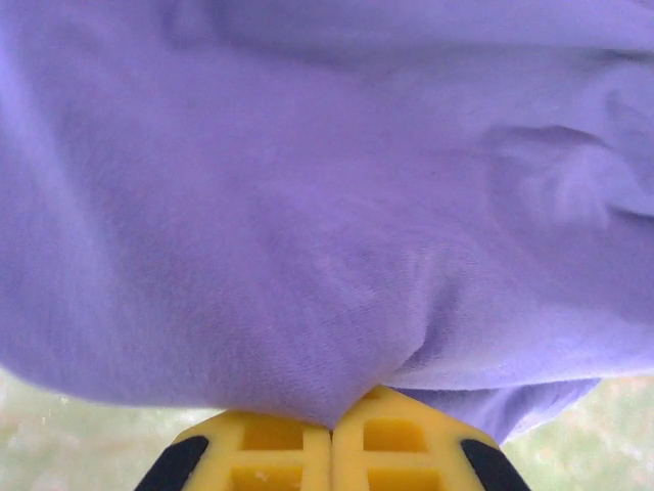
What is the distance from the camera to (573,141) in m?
0.187

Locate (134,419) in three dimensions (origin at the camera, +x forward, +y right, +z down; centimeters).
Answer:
(16.8, -8.1, 7.4)

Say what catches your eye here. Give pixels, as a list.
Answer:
- purple cloth (308, 205)

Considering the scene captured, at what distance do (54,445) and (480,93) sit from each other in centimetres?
23.0

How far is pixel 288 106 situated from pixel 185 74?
0.118ft

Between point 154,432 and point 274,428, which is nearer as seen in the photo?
point 274,428

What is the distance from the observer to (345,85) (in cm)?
15.6

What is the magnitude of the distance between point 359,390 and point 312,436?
0.019m

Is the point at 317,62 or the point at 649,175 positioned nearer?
the point at 317,62

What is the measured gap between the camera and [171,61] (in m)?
0.132

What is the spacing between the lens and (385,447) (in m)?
0.073

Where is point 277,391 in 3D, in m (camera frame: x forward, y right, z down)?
(0.075, -0.009, 0.027)

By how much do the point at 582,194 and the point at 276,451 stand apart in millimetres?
189

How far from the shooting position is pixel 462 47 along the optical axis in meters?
0.167

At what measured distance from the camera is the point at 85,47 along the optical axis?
12.1 centimetres

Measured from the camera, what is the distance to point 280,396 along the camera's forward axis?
7.4 centimetres

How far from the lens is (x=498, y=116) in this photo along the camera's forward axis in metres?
0.177

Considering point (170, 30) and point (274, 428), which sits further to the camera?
point (170, 30)
